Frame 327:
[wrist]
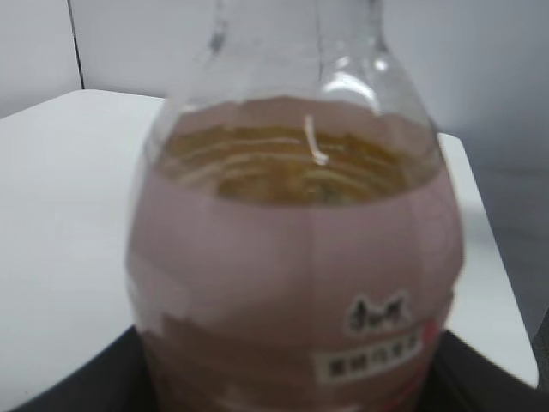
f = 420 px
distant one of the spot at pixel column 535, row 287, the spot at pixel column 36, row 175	the spot at pixel column 535, row 287
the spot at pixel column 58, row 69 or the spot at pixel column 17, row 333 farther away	the spot at pixel column 58, row 69
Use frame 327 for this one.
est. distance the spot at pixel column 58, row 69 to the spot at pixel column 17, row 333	43.7 cm
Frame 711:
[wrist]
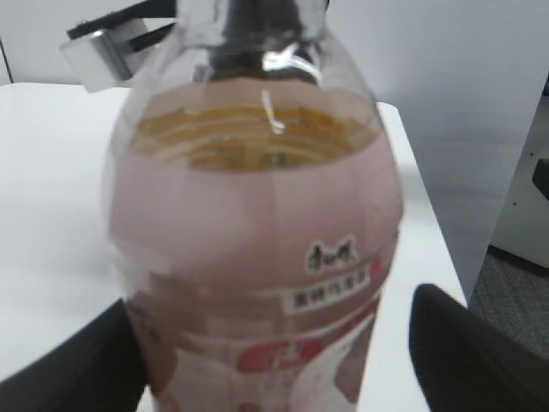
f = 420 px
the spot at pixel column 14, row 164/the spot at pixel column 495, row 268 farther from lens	the spot at pixel column 495, row 268
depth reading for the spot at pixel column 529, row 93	47.8 cm
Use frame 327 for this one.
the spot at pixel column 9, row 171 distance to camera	36.9 cm
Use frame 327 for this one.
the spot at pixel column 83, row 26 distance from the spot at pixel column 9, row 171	26.8 cm
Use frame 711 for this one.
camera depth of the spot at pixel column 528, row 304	90.3 cm
